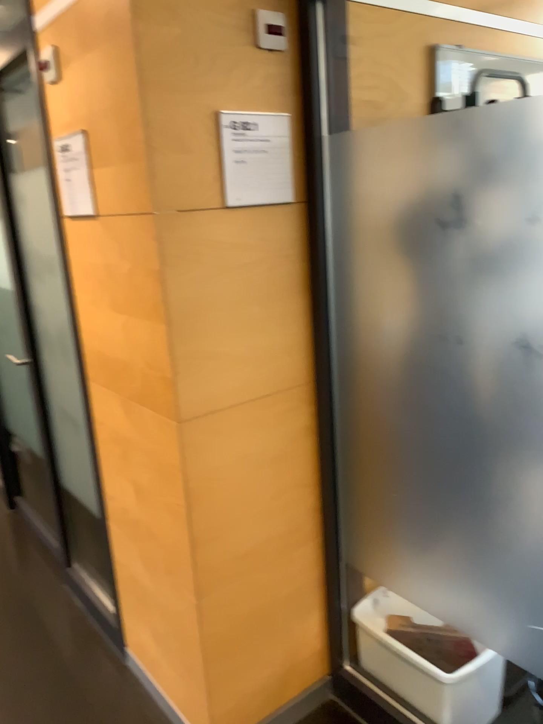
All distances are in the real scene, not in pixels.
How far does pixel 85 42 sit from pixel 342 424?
1.16 m

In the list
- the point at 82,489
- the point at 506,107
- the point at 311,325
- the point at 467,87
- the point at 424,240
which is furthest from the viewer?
the point at 82,489

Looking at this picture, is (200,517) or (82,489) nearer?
(200,517)

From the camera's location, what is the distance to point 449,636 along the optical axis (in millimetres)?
1792

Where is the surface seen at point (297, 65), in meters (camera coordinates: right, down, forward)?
(0.07, -0.74, 1.54)

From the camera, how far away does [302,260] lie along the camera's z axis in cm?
162

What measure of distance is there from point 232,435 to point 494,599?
2.42 feet

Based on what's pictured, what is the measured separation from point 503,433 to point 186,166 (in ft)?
3.02

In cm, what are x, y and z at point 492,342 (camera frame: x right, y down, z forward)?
(46, -2, 127)

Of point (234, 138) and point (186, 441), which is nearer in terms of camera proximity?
point (234, 138)

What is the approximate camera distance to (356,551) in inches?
71.9

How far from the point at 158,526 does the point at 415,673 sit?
85 cm

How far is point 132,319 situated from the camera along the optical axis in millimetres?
1622

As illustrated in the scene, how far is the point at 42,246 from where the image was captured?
231 cm

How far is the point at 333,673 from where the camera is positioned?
6.59 feet

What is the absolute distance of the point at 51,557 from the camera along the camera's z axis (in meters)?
2.92

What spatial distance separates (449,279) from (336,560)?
1.00m

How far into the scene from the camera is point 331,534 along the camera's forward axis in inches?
73.8

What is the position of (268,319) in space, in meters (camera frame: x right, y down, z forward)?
(0.00, -0.09, 1.60)

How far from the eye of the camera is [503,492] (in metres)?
1.33

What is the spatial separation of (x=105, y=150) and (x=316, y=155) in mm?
534

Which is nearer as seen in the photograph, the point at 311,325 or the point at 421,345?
the point at 421,345

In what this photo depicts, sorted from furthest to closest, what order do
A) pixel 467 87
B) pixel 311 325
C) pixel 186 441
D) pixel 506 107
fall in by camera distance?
1. pixel 467 87
2. pixel 311 325
3. pixel 186 441
4. pixel 506 107
